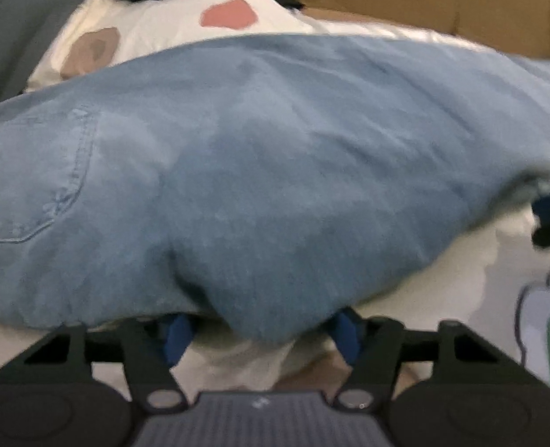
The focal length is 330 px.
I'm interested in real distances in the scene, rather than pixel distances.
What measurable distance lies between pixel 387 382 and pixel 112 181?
0.597 feet

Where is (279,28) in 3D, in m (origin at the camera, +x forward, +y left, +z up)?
(0.313, -0.007, 0.215)

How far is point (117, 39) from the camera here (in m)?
0.281

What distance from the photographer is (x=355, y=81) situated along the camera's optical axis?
0.831ft

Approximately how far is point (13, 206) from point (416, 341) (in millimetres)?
235

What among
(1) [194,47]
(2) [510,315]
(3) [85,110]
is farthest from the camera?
(1) [194,47]

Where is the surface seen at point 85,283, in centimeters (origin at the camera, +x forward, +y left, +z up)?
(14.8, 9.9, -3.2)

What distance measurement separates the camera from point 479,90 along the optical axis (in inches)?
10.13

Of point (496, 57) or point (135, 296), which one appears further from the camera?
point (496, 57)

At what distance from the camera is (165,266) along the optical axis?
148 millimetres

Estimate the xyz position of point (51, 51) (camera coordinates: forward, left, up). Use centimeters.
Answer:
(27.4, 26.1, 20.0)

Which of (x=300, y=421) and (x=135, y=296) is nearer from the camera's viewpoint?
(x=300, y=421)

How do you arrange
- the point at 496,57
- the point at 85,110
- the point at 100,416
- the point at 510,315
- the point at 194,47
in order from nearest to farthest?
the point at 100,416
the point at 510,315
the point at 85,110
the point at 194,47
the point at 496,57

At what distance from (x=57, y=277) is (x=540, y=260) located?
0.291 meters

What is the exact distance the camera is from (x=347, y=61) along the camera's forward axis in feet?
0.891

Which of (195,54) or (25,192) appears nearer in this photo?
(25,192)

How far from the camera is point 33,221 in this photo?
0.162 meters

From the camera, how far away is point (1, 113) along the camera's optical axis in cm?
21.6

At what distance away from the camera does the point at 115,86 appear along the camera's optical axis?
24.5 centimetres

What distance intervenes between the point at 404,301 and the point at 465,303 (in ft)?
0.118

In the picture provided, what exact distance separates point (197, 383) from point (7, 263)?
136 mm

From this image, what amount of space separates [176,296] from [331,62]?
24.2 centimetres

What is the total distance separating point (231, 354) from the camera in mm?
139
